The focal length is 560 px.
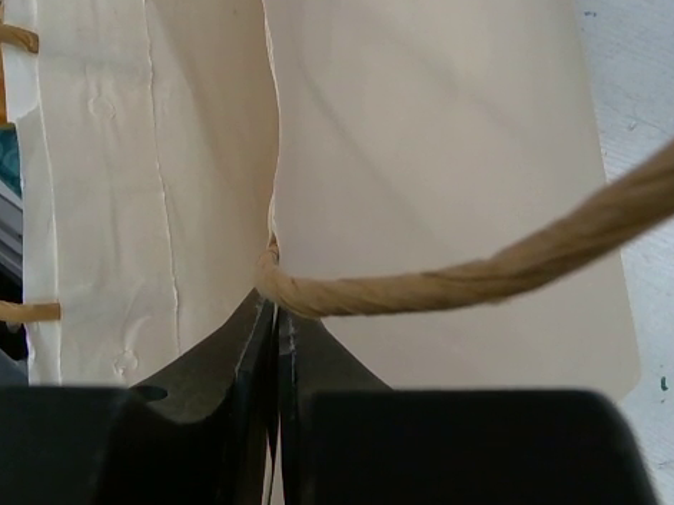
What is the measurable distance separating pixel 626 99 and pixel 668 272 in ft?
0.360

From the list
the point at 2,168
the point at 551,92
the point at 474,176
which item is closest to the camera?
the point at 474,176

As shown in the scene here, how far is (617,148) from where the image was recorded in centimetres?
35.7

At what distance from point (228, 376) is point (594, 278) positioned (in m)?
0.324

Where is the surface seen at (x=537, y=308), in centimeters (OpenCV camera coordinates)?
(11.9, 3.3, 34.3)

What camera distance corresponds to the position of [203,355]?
9.1 centimetres

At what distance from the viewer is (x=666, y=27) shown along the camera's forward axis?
0.346 metres

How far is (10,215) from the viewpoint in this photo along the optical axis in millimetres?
567

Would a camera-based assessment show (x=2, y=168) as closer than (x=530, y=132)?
No

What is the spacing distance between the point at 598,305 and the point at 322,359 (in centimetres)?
31.0

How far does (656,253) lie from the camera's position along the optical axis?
1.150ft

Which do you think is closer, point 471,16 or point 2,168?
point 471,16

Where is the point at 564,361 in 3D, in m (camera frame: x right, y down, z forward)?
(0.136, 0.065, 0.348)

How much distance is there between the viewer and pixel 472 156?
334 millimetres

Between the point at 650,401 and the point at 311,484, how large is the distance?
382mm

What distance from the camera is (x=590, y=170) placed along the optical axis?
1.161ft

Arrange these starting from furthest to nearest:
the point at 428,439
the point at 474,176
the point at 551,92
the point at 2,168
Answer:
the point at 2,168 > the point at 551,92 > the point at 474,176 > the point at 428,439

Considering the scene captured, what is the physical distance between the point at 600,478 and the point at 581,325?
34.8cm

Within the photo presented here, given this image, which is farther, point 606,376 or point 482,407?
point 606,376

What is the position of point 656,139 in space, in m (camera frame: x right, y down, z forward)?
(0.195, -0.069, 0.349)

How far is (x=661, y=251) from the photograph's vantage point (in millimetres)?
349

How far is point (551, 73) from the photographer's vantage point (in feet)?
1.165
